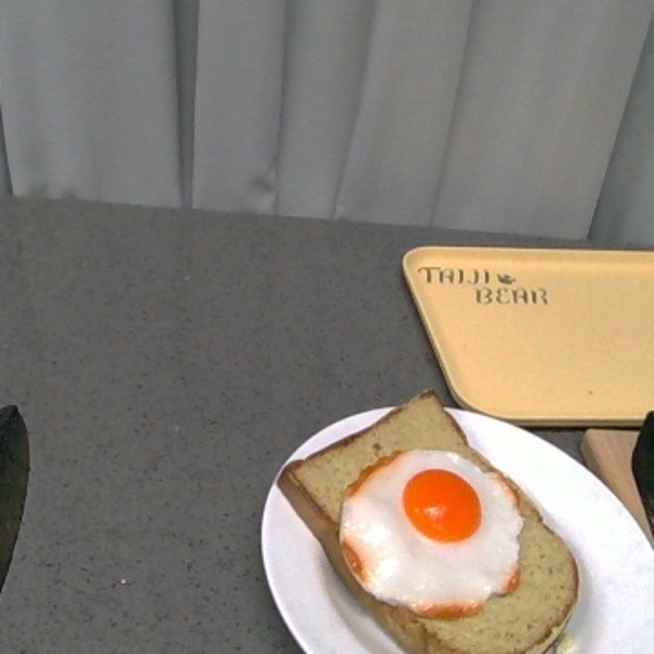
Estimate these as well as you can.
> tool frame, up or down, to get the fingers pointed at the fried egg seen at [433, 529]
Shift down.
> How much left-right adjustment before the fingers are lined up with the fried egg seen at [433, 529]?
Maybe 0.071 metres right.
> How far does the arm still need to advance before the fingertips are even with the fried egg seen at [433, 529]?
The fried egg seen at [433, 529]: 0.160 metres.
